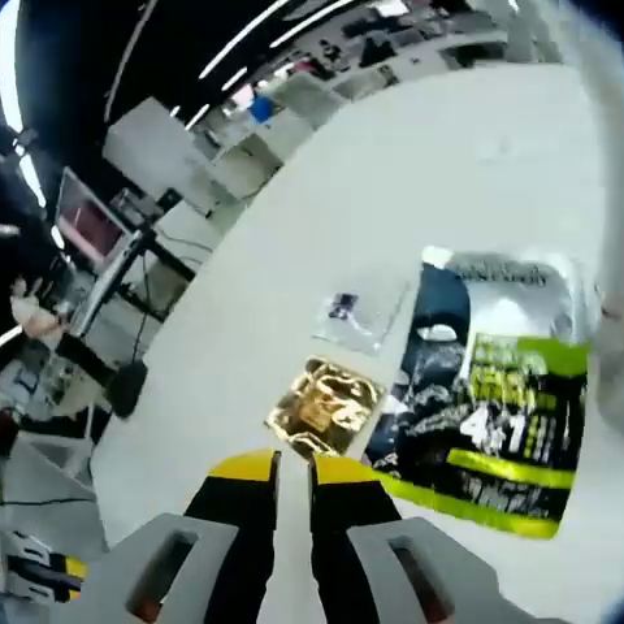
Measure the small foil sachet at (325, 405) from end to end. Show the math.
True size: about 6.3 cm
Edges: (295, 449), (350, 370)
Apparent size = sqrt((350 - 295)^2 + (449 - 370)^2) = 96 px
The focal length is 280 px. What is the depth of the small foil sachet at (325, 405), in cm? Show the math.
Distance from the camera = focal length * true size / apparent size = 280 * 6.3 / 96 = 18.4 cm
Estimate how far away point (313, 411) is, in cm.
17.6
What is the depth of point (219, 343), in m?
0.298
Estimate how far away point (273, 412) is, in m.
0.197
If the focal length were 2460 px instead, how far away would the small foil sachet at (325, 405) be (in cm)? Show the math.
Distance from the camera = focal length * true size / apparent size = 2460 * 6.3 / 96 = 161.4 cm
